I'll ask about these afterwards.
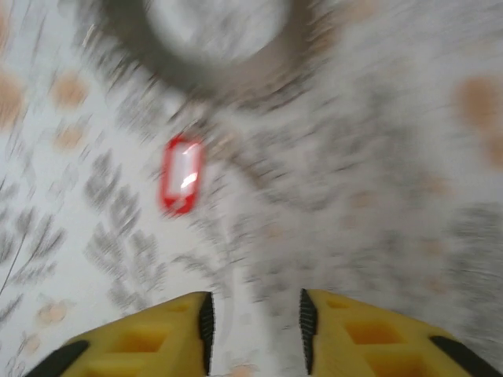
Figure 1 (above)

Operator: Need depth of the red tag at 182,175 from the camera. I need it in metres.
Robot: roughly 0.187m
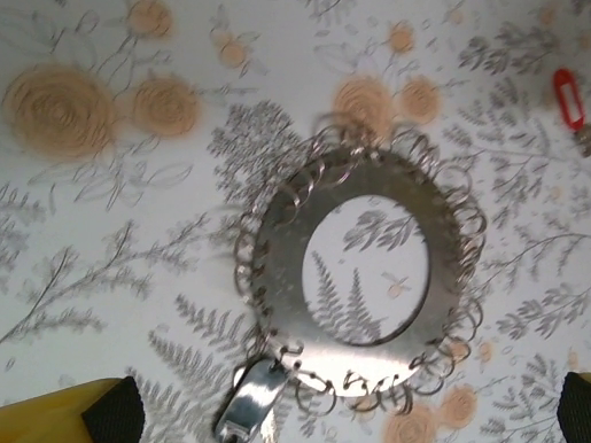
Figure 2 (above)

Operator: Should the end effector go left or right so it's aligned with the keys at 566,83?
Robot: right
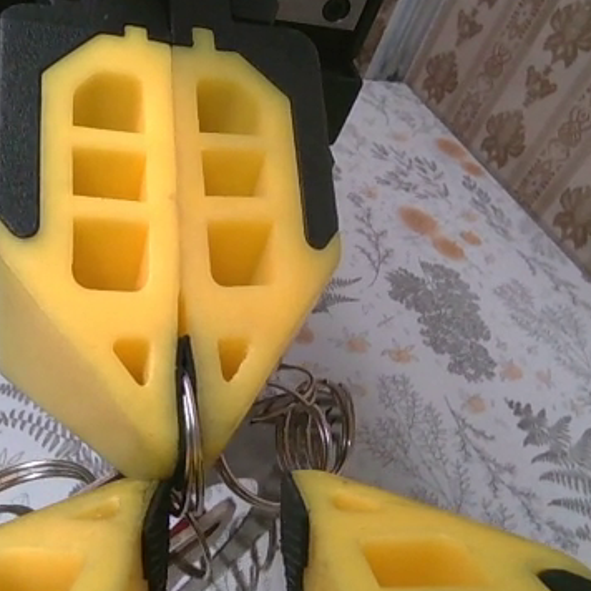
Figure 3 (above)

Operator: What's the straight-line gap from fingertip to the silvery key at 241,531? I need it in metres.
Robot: roughly 0.285m
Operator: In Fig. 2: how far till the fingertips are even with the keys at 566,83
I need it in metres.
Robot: roughly 0.284m
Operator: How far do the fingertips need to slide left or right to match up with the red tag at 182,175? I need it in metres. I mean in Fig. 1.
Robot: left by 0.044m
